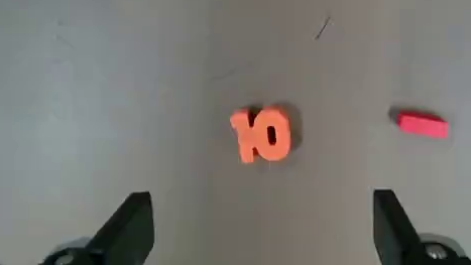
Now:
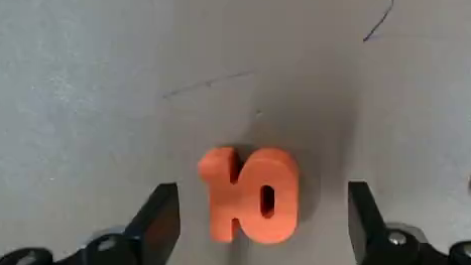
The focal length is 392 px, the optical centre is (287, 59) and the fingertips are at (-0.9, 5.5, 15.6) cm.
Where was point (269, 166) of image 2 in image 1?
[271, 116]
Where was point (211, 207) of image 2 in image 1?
[239, 142]
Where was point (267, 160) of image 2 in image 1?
[269, 112]
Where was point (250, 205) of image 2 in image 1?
[262, 138]
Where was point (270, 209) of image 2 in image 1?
[274, 139]
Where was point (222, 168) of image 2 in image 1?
[243, 120]
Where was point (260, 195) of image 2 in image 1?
[267, 132]
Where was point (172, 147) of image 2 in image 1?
[212, 112]
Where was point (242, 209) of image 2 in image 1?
[257, 141]
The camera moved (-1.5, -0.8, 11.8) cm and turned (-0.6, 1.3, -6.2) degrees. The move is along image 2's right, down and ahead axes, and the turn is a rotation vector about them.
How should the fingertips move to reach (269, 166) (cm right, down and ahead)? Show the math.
In image 1: (271, 116)
Lens distortion: small
Corrected for the turn = (271, 116) rotated by (0.6, -1.3, 6.2) degrees = (256, 109)
Shift in y = 109 - 166 = -57 px
Pixels from centre = 109 - 59 = 50 px
Depth = (focal length · move down - pixels from centre · move ahead) / shift = (392 · (-0.8) - 50 · 11.8) / (-57) = (-313.6 - 590) / (-57) = -903.6 / (-57) = 15.9 cm
Right of the camera = (x - centre x) · depth / focal length = (269 - 287) · 15.9 / 392 = -0.7 cm
Down from the camera = (y - centre y) · depth / focal length = (166 - 59) · 15.9 / 392 = 4.3 cm
Offset = (right, down, depth) - fingertips = (-0.7, 4.3, 15.9) - (-0.9, 5.5, 15.6) = (0.2, -1.2, 0.3) cm
Between the fingers? maybe
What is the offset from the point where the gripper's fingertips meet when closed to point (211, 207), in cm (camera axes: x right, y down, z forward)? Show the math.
In image 1: (239, 142)
Lens distortion: small
Corrected for the turn = (239, 142) rotated by (0.6, -1.3, 6.2) degrees = (222, 132)
Shift in y = 132 - 207 = -75 px
Pixels from centre = 132 - 59 = 73 px
Depth = (focal length · move down - pixels from centre · move ahead) / shift = (392 · (-0.8) - 73 · 11.8) / (-75) = (-313.6 - 861.4) / (-75) = -1175 / (-75) = 15.7 cm
Right of the camera = (x - centre x) · depth / focal length = (211 - 287) · 15.7 / 392 = -3.0 cm
Down from the camera = (y - centre y) · depth / focal length = (207 - 59) · 15.7 / 392 = 5.9 cm
Offset = (right, down, depth) - fingertips = (-3.0, 5.9, 15.7) - (-0.9, 5.5, 15.6) = (-2.1, 0.4, 0.1) cm
Between the fingers? maybe
